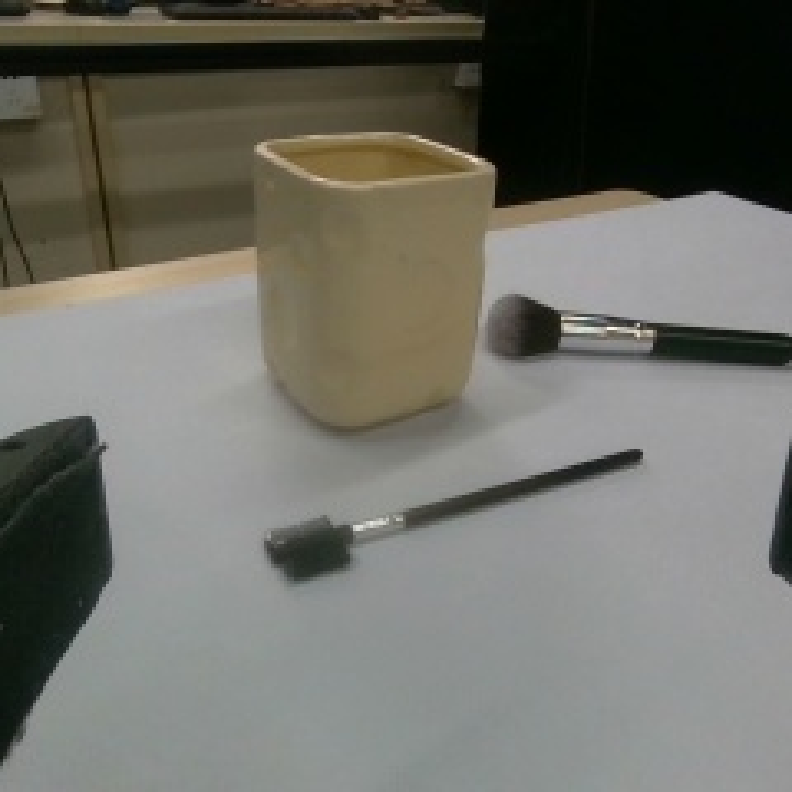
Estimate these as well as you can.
Prompt: To slide the cup toward the fluffy brush at pixel <645, 334>, which way do I push it, left or right, from the camera's view?
Response: Right.

Prompt: To line the fluffy brush at pixel <645, 334> up vertically with the thin brush at pixel <447, 506> in the picture, must the fluffy brush at pixel <645, 334> slide to the left?
Response: Yes.

